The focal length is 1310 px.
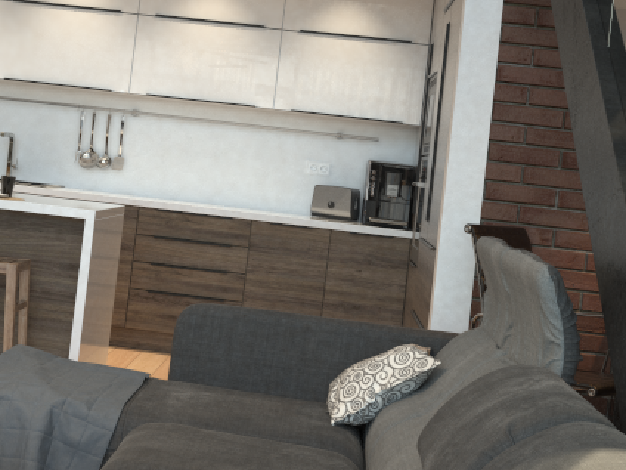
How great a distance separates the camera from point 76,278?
19.2 feet

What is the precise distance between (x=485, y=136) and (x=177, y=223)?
2.41m

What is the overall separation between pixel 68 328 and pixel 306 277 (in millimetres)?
1898

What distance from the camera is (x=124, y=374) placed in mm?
4081

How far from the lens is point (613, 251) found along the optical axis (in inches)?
117

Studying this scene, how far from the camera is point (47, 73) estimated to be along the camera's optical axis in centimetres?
766

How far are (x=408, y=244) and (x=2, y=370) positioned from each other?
151 inches

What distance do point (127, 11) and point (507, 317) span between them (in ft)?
14.7

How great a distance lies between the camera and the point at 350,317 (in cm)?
744

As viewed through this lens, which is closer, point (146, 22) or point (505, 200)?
point (505, 200)

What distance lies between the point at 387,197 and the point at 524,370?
4666 millimetres

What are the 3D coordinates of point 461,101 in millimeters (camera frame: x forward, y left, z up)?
(5561, -627, 567)

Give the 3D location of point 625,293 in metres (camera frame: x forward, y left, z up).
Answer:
(2.82, -0.65, -0.12)

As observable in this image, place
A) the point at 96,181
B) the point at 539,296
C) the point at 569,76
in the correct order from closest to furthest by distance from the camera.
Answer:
the point at 539,296, the point at 569,76, the point at 96,181

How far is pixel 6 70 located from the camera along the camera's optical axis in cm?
766

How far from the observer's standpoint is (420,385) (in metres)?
3.97

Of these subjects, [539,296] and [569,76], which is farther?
[569,76]

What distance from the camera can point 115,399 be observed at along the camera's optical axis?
376 cm

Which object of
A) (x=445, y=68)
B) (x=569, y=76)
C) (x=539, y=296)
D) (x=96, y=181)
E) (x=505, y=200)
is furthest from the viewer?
(x=96, y=181)

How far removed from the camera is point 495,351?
3683mm

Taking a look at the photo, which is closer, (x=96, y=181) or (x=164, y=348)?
(x=164, y=348)

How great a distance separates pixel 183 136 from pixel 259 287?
116cm

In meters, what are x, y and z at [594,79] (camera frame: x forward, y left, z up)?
(3.37, -0.72, 0.40)
